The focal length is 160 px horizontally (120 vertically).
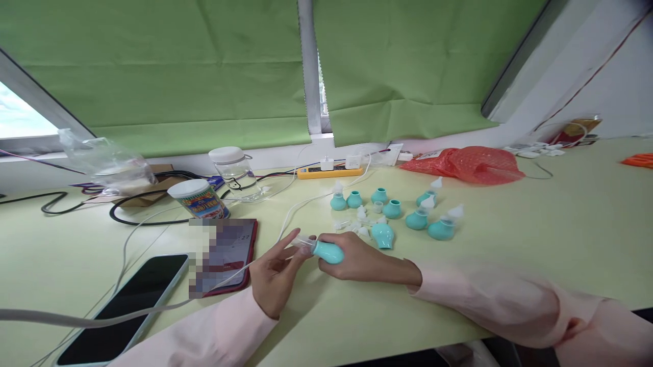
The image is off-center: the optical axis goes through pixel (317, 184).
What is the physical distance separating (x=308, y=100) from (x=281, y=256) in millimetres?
599

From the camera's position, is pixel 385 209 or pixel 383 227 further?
pixel 385 209

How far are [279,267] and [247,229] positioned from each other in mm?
157

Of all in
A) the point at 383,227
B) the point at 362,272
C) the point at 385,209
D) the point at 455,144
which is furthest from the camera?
the point at 455,144

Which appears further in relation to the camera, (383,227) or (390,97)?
(390,97)

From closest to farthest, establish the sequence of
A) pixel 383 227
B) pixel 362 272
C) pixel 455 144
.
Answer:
1. pixel 362 272
2. pixel 383 227
3. pixel 455 144

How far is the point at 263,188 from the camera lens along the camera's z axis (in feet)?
1.62

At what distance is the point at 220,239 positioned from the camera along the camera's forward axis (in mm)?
323

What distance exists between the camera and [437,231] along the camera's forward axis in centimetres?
29.4

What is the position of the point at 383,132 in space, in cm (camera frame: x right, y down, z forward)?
(22.4, -23.3, 55.1)

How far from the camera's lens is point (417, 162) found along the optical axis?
1.802ft

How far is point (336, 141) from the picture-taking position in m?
0.58

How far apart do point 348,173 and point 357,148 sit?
0.15 meters

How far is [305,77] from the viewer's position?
497 millimetres

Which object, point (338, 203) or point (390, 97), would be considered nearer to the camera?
point (338, 203)

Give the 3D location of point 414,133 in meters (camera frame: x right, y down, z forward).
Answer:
(0.348, -0.243, 0.581)

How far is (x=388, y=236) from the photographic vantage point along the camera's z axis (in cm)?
29.0

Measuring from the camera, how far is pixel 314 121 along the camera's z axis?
0.59m

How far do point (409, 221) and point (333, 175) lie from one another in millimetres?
285

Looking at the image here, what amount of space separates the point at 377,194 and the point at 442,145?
19.65 inches

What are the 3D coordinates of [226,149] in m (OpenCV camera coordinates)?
(-0.199, -0.101, 0.352)

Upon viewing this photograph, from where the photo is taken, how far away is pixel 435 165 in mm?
504

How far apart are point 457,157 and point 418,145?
24.1cm
